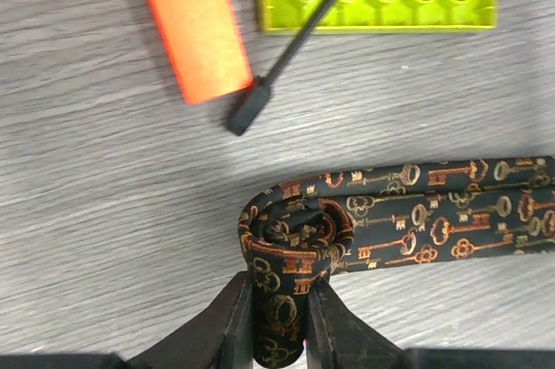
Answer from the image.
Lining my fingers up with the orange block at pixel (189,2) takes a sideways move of 0.028 m to the left.
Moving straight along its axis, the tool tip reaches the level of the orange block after 0.067 m.
